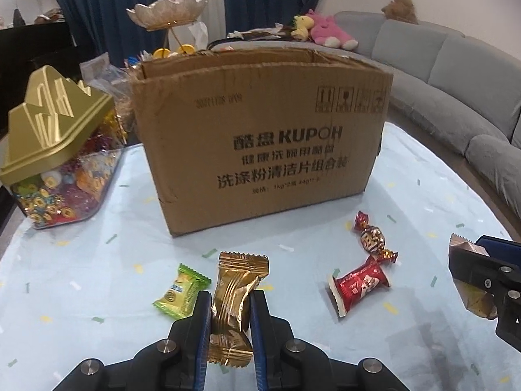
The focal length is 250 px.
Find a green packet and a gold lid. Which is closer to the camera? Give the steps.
Green packet: pixel (179, 300), depth ≈ 18.8 cm
Gold lid: pixel (60, 112), depth ≈ 23.0 cm
Compare the depths: 18.8 < 23.0
Answer: green packet
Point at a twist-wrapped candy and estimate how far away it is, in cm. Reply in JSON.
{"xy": [373, 241], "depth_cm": 21.0}
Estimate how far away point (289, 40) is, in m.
1.683
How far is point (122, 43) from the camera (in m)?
1.775
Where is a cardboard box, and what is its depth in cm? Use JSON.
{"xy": [252, 133], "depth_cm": 18.5}
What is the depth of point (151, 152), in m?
0.175
